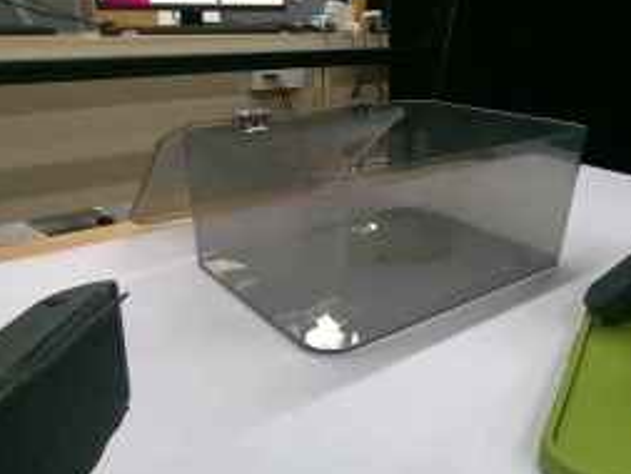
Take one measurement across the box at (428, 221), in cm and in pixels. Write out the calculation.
Actual size ≈ 25.5 cm
Edge pixels: (196, 238), (567, 211)
Size in pixels = sqrt((567 - 196)^2 + (238 - 211)^2) = 372 px
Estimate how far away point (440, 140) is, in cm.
45.8
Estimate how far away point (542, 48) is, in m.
1.469
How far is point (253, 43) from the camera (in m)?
1.511
